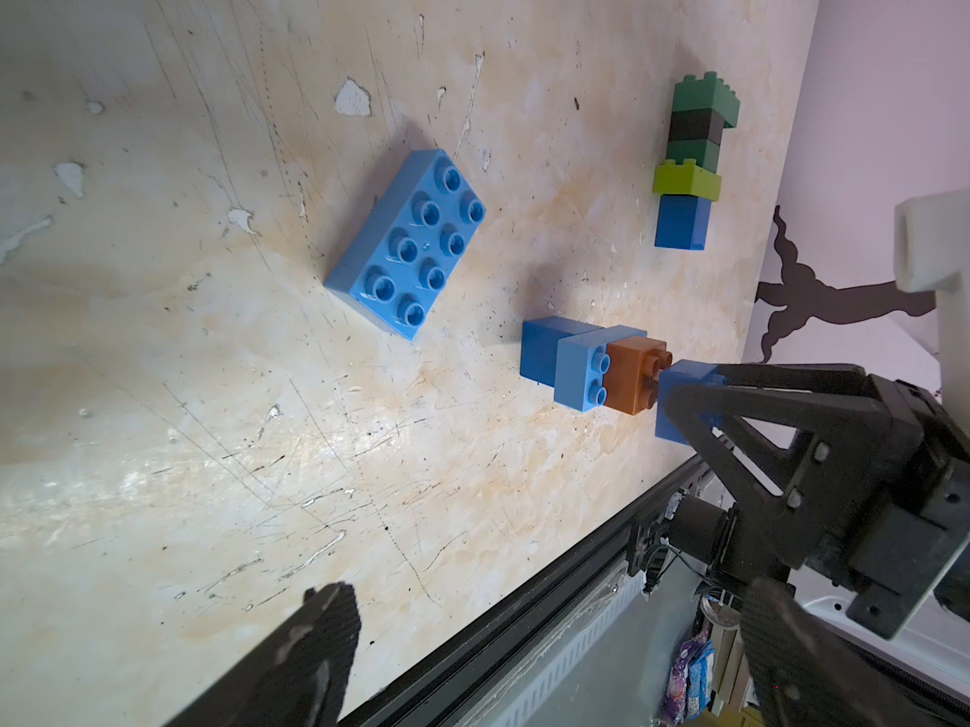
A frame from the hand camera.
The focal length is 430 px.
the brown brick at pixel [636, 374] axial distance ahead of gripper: 12.1 cm
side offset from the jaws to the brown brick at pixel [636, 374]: right: 4.5 cm
